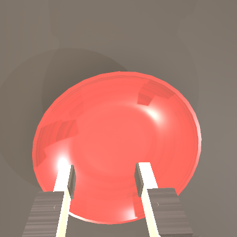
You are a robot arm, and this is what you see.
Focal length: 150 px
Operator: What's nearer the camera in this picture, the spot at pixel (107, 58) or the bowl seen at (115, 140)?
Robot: The spot at pixel (107, 58).
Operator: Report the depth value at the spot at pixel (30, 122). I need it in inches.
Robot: Around 6.0 in.
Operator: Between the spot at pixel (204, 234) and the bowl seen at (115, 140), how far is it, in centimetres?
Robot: Around 22.1 cm.
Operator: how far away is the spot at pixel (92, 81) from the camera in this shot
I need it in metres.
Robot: Around 0.122 m.
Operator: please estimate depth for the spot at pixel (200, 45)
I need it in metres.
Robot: Around 0.164 m.
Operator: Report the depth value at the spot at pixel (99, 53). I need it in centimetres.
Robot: Around 14.7 cm.
